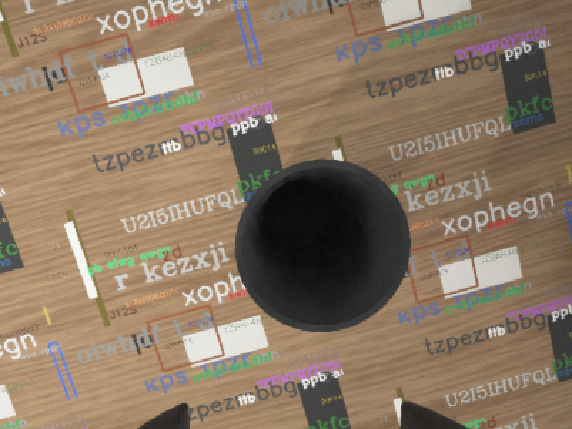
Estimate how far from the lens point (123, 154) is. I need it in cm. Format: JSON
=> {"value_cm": 24.5}
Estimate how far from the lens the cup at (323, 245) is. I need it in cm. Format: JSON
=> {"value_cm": 24.2}
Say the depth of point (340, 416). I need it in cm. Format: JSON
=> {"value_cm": 28.2}
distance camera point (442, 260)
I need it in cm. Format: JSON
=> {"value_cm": 27.2}
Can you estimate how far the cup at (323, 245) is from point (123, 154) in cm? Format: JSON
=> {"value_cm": 14.4}
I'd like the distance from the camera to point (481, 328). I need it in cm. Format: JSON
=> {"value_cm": 28.2}
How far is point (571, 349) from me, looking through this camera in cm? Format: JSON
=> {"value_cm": 28.9}
